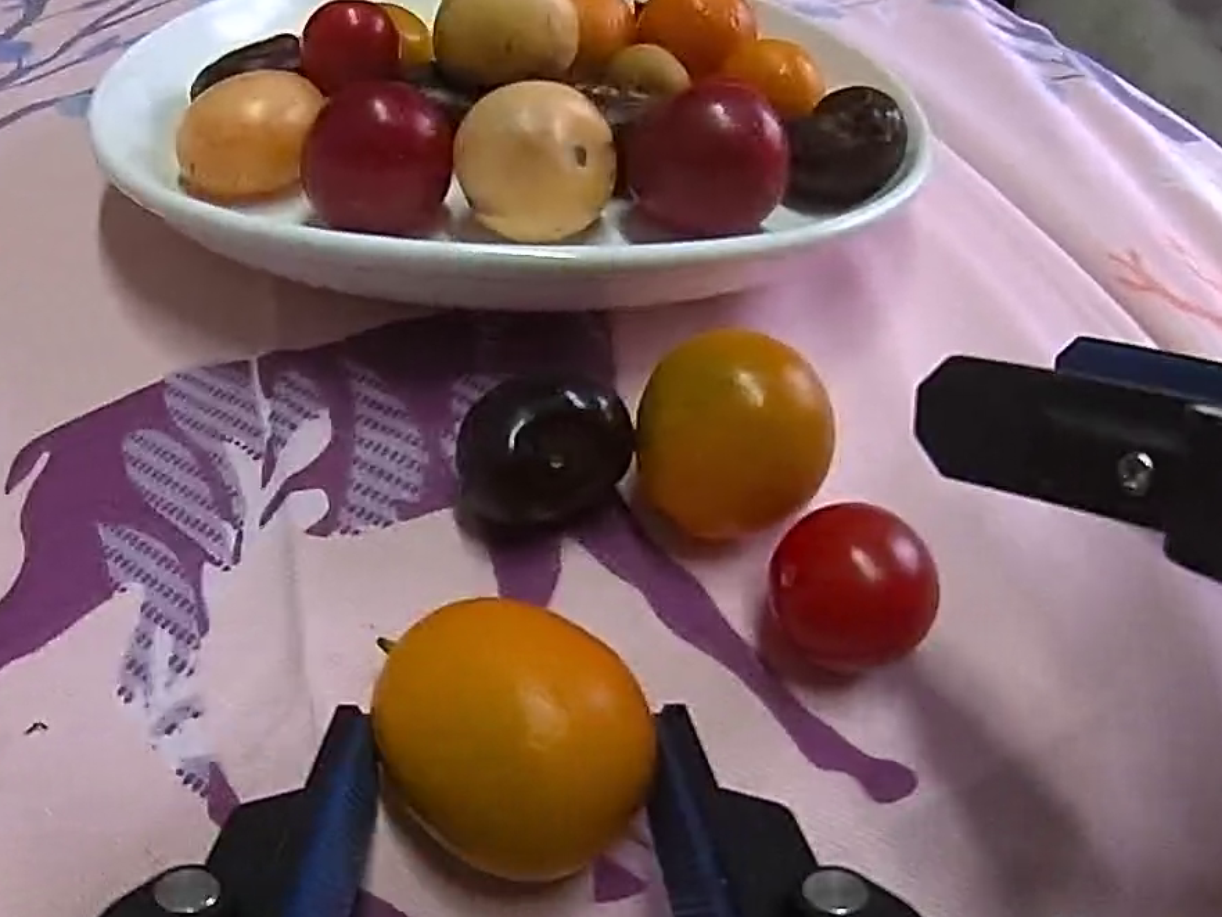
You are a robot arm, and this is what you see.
Prompt: If the orange at (516, 737) were in the middle of the frame, which direction, right or left, would the camera turn to put the red fruit at (708, 155) there instead?
Response: Right

Prompt: If you average the pixel positions of the orange at (516, 737) and the red fruit at (708, 155), is the result to the right or left of the red fruit at (708, 155)?
Response: Left

Prompt: Would the red fruit at (708, 155) need a longer hook than the orange at (516, 737) to pull it in to the camera?
Response: Yes

Prompt: In a NumPy image array indexed as img[row, col] with row 0 at the top, is the row index of the orange at (516, 737) smaller than that of the red fruit at (708, 155)?
Response: No

Prompt: If a portrait-mode effect kept the foreground crisp and blurred the background, which of the red fruit at (708, 155) or the orange at (516, 737) would end up sharper?
Response: The orange

Prompt: Zoomed in at the bottom of this image and scrolling up, which of the red fruit at (708, 155) or the orange at (516, 737) comes into view first?
Response: The orange

